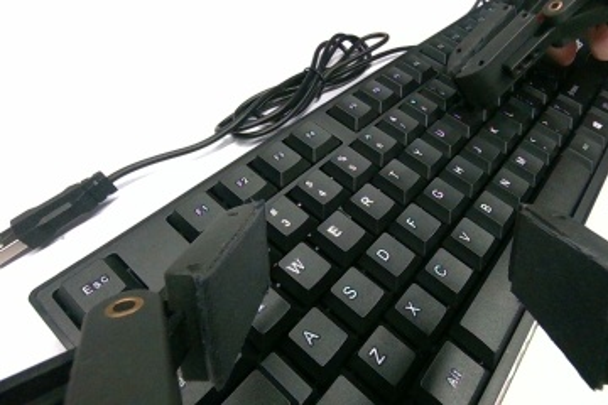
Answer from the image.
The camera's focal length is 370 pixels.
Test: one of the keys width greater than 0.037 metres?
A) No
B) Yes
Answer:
A) No
